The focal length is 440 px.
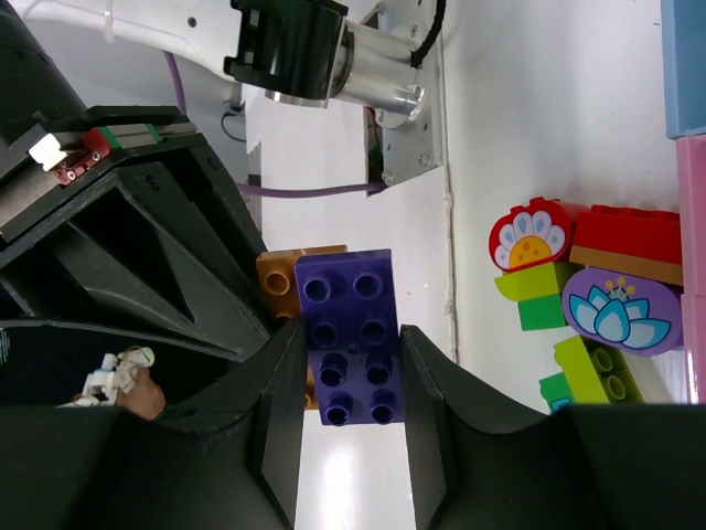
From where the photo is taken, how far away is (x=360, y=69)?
37.0 centimetres

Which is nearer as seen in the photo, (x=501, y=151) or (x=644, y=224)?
(x=644, y=224)

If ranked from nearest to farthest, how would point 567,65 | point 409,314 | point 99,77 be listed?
1. point 567,65
2. point 409,314
3. point 99,77

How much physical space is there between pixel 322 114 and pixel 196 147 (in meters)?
0.462

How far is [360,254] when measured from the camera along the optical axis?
5.62 inches

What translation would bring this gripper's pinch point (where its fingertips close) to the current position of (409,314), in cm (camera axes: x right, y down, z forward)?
(5.0, 2.0, 27.0)

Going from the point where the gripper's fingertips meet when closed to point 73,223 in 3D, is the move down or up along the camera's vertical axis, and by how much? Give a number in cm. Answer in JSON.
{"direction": "up", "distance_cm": 3.6}

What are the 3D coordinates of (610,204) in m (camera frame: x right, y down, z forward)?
(0.149, -0.039, 0.257)

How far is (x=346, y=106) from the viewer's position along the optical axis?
52.8 cm

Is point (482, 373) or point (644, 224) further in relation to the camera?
point (482, 373)

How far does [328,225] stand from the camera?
1.879 ft

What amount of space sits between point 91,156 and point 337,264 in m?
0.076

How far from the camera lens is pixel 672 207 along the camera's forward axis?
0.228m

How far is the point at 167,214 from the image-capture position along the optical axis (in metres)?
0.130

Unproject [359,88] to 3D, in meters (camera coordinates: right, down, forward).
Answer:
(-0.002, -0.160, 0.383)

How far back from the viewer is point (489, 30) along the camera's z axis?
34.0 cm

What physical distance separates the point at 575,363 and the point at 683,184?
120mm

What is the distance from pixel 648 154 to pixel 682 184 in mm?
93

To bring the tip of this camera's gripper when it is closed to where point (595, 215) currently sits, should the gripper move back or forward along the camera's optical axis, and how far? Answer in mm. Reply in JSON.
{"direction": "forward", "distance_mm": 88}

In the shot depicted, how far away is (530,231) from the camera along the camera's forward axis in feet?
0.892

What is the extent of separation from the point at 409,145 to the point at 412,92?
47 mm

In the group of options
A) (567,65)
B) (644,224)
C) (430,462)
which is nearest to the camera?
(430,462)

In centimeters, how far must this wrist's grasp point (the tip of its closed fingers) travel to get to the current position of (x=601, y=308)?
15.6

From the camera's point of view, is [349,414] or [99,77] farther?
[99,77]

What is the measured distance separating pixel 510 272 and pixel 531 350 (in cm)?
6.3

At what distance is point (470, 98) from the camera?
357 mm

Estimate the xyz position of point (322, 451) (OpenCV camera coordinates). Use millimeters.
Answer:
(-52, 242, 581)
